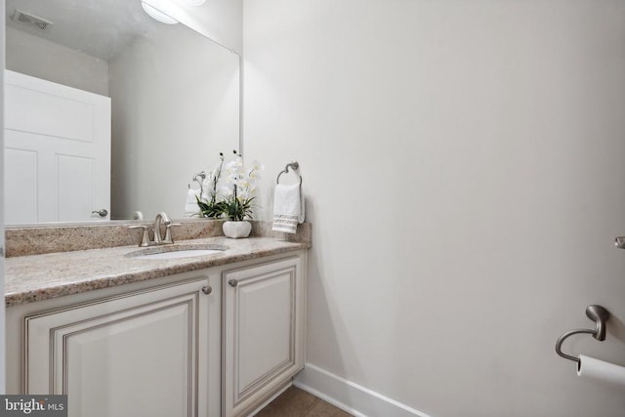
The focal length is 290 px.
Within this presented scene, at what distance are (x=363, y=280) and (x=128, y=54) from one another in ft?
5.09

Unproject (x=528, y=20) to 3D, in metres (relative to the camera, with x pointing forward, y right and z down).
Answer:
(1.02, 0.75, -0.65)

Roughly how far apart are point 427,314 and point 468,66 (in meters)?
1.01

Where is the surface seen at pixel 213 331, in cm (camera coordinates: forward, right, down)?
(113, -38, 47)

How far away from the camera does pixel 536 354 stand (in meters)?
1.03

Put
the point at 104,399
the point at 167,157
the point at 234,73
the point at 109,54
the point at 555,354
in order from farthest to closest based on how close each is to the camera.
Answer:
the point at 234,73 → the point at 167,157 → the point at 109,54 → the point at 555,354 → the point at 104,399

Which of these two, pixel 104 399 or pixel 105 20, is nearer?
pixel 104 399

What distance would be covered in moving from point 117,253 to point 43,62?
2.59 feet

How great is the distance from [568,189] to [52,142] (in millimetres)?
1882

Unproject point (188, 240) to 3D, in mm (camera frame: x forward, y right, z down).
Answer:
(1620, -680, 177)

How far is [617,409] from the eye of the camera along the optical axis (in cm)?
91

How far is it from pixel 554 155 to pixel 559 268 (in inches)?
14.8

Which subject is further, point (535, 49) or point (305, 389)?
point (305, 389)

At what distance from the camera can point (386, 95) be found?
4.37 ft

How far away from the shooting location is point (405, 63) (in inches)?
50.4

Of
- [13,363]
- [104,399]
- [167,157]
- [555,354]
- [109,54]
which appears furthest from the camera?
[167,157]

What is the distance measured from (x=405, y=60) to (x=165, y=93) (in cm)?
121

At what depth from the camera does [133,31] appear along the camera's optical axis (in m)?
1.42

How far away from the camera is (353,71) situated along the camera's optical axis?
1.43 metres

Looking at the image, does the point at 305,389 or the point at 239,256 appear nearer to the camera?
the point at 239,256

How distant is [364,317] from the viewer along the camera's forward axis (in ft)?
4.64

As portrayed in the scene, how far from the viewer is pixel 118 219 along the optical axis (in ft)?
4.47

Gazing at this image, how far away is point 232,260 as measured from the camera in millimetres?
1176
